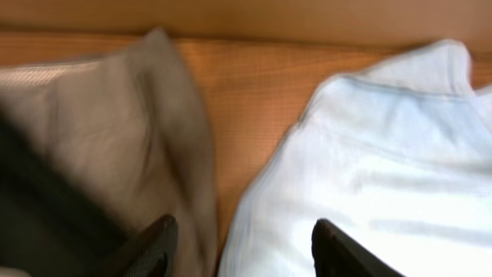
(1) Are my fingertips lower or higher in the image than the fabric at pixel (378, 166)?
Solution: lower
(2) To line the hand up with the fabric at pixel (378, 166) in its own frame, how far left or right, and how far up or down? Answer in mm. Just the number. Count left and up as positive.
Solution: [-126, -55]
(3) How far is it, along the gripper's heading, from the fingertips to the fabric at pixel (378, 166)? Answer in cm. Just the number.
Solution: 13.1
